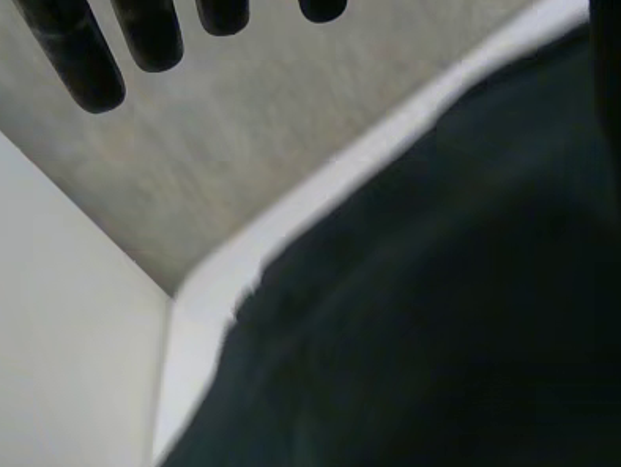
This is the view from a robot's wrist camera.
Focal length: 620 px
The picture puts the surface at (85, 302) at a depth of 47.7 centimeters.
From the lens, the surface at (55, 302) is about 45.1 centimeters away.
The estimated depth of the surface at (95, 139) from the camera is 52.9 centimeters.
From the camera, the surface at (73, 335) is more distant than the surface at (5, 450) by 9.0 centimeters.
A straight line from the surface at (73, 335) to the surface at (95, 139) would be 17.2 centimeters long.
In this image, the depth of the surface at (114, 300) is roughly 50.5 centimeters.
